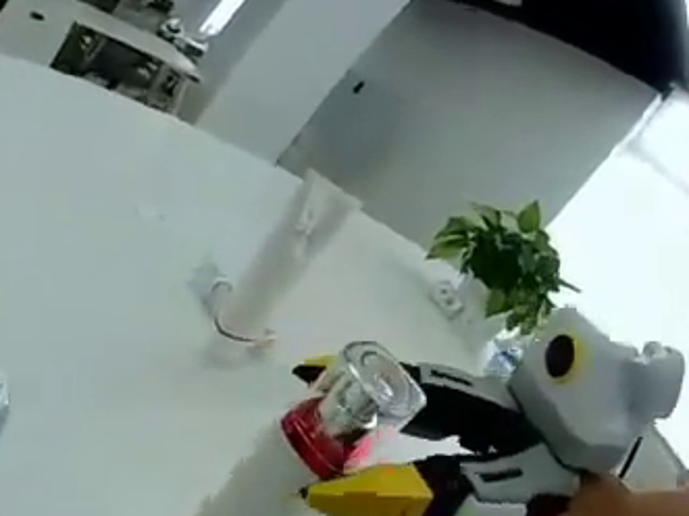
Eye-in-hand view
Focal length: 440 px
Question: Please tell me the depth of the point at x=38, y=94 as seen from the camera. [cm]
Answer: I'd say 60.9 centimetres.

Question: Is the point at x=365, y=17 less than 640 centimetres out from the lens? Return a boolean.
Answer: True

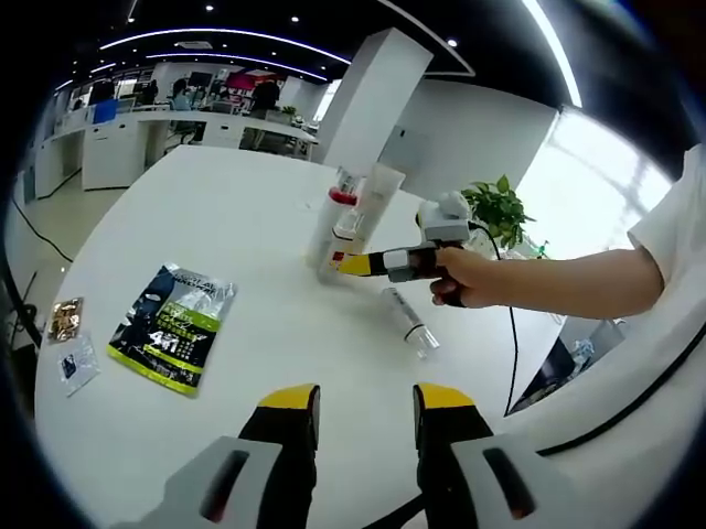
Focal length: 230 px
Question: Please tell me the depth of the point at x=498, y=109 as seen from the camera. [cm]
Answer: I'd say 190.4 centimetres.

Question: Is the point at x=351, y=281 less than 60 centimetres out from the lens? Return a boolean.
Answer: True

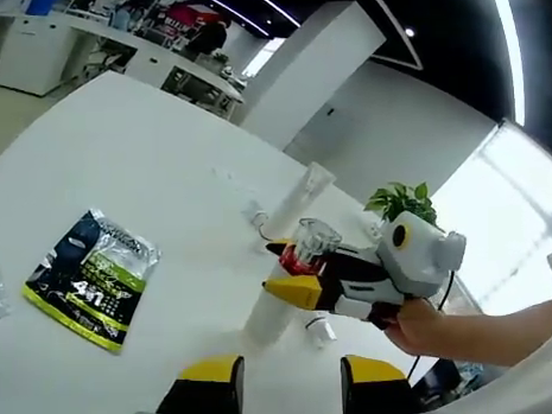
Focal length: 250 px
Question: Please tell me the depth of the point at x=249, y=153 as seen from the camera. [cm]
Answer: I'd say 90.7 centimetres.

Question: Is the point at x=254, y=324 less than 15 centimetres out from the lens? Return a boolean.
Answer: False

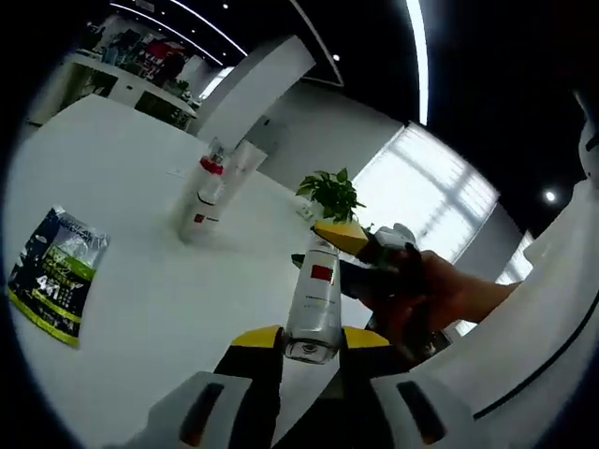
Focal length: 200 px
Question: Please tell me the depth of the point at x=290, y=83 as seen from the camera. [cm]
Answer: I'd say 224.3 centimetres.

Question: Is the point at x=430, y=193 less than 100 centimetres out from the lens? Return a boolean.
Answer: False

